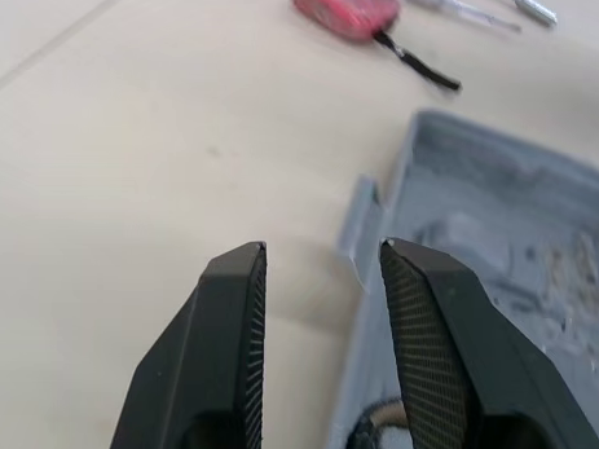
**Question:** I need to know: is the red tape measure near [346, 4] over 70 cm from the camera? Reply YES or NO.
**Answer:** NO.

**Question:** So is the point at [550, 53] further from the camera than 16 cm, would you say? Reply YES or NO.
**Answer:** YES.

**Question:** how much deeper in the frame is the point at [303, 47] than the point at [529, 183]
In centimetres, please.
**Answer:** Depth difference is 6 cm.

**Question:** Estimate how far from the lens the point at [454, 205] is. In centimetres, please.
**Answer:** 24 cm.

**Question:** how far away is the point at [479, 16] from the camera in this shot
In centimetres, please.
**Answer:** The camera is 38 cm from the point at [479, 16].

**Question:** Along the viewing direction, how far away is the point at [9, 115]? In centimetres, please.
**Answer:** About 23 cm from the camera.

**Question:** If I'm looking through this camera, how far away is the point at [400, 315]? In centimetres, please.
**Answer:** Its depth is about 9 cm.

